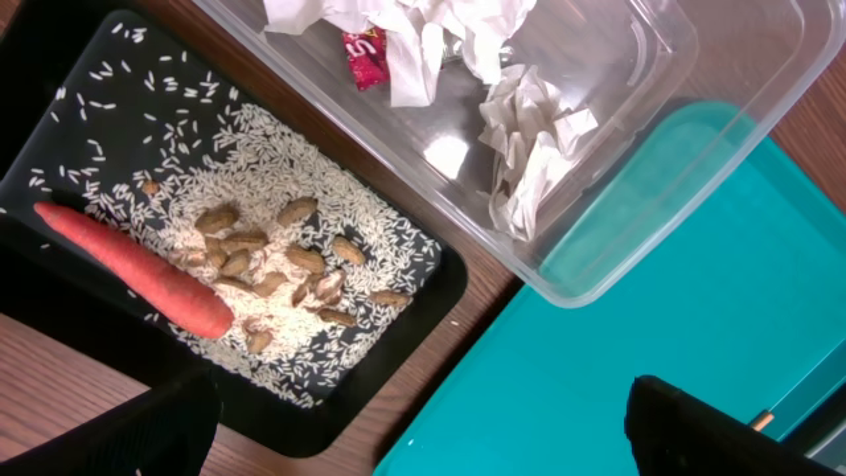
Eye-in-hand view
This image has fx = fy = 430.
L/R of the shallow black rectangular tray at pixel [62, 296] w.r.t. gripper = left
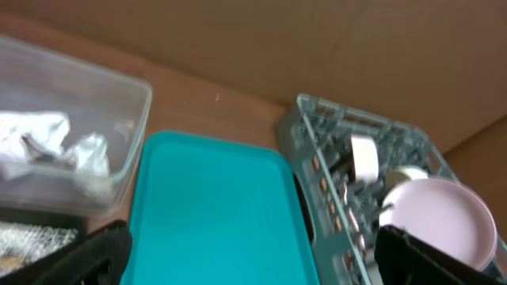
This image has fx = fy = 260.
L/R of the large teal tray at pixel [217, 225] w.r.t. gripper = left
